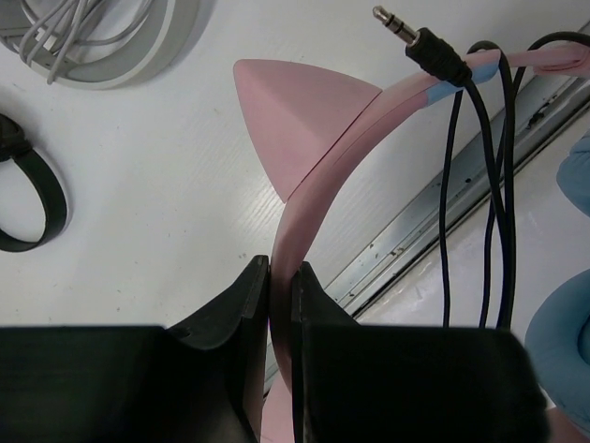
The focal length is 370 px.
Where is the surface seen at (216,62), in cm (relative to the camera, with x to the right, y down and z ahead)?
(-6.8, -13.9, 32.2)

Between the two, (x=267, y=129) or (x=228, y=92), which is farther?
(x=228, y=92)

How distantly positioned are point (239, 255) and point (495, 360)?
0.353 metres

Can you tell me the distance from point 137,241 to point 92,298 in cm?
11.4

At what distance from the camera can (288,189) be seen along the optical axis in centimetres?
12.3

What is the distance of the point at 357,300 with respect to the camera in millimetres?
361

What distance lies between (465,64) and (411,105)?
0.019 metres

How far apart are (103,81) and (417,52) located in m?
0.296

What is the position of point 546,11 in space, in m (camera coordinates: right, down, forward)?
(0.174, -0.145, 0.252)

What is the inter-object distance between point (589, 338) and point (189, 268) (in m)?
0.341

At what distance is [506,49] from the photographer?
26.5 centimetres

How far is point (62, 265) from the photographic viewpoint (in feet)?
1.461

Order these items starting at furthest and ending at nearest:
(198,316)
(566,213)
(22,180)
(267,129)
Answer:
(22,180), (566,213), (267,129), (198,316)

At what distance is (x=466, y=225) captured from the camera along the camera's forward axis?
0.305 metres

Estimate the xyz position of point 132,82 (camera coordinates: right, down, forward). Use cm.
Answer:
(-14.8, -12.6, 33.4)

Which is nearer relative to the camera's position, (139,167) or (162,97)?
(162,97)

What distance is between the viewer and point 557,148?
27.0cm

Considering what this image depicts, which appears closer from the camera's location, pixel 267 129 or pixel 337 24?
pixel 267 129

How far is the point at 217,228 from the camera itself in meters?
0.373

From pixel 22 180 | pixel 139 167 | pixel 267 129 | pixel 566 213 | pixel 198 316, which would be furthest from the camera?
pixel 22 180

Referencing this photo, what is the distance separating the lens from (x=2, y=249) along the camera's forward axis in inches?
16.96

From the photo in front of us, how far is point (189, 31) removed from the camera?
310 millimetres

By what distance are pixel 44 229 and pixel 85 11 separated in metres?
0.252
